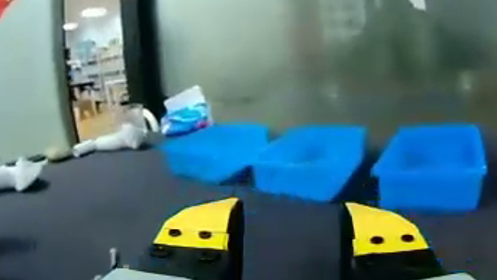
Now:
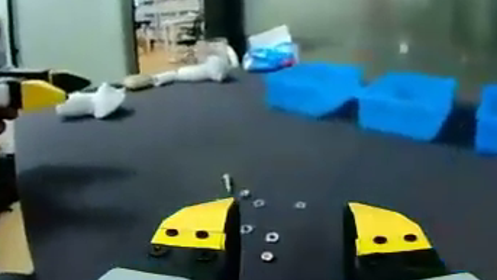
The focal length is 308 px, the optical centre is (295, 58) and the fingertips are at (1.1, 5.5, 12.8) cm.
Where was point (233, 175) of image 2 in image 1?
[120, 249]
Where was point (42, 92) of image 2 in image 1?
out of view
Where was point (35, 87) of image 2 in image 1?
out of view
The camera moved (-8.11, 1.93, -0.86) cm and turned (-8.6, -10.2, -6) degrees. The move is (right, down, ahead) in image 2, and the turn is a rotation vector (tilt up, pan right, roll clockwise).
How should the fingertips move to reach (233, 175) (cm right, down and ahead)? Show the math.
Match in image 1: (120, 249)
Lens distortion: too large to triangulate
Estimated depth: about 29.6 cm
Right of the camera: about -6.3 cm
Down from the camera: about 12.0 cm
From the fingertips = (right, down, depth) - fingertips = (-6.3, 12.0, 29.6) - (1.1, 5.5, 12.8) = (-7.4, 6.5, 16.8) cm
If I closed now, would that point be between the fingertips? no
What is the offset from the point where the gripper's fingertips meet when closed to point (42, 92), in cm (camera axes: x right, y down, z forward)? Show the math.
Match in image 1: out of view, so can't triangulate
Estimated depth: about 20.0 cm
Right of the camera: about -22.0 cm
Down from the camera: about 2.9 cm
From the fingertips = (right, down, depth) - fingertips = (-22.0, 2.9, 20.0) - (1.1, 5.5, 12.8) = (-23.1, -2.6, 7.2) cm
If I closed now, would that point be between the fingertips? no
